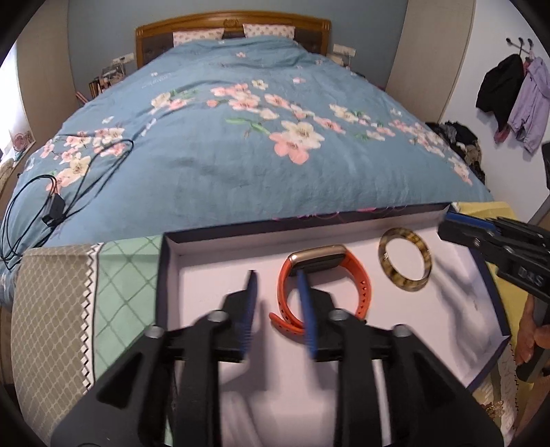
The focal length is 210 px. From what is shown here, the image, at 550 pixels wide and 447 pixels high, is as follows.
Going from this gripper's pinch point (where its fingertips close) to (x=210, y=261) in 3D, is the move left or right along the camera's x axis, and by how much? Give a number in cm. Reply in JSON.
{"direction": "left", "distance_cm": 4.8}

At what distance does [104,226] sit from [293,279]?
27.0 centimetres

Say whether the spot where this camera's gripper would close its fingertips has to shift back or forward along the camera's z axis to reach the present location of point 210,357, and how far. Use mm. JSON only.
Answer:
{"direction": "back", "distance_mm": 75}

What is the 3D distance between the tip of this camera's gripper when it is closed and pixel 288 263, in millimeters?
12

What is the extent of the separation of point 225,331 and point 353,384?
0.050m

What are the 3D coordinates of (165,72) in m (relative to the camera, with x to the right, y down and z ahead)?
(-0.591, -0.787, 0.791)

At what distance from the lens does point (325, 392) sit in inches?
3.88

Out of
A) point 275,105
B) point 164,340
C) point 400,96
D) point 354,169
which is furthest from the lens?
point 400,96

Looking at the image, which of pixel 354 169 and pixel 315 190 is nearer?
pixel 315 190

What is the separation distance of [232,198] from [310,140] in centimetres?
20.4

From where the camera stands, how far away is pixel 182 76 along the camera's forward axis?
57.9 centimetres

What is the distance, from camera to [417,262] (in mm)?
166

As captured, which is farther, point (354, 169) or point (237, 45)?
point (237, 45)

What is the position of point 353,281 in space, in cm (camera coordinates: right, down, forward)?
(5.8, 4.5, 15.0)

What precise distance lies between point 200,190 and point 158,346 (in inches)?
9.84

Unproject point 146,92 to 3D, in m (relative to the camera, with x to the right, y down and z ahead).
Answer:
(-0.478, -0.470, 0.554)

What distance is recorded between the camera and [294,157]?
0.336 metres

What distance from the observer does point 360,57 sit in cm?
161.6

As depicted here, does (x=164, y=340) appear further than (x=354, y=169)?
No

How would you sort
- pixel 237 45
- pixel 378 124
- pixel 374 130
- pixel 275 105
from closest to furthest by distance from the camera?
pixel 275 105, pixel 374 130, pixel 378 124, pixel 237 45

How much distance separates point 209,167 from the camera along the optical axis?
29.9 cm

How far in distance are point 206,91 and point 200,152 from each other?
0.293m

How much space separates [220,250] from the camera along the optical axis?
0.149 m

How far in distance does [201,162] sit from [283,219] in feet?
0.701

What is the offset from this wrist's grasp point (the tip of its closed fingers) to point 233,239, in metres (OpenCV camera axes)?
(-0.030, -0.023, 0.012)

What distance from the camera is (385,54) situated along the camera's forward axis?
1557 mm

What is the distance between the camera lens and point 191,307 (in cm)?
12.6
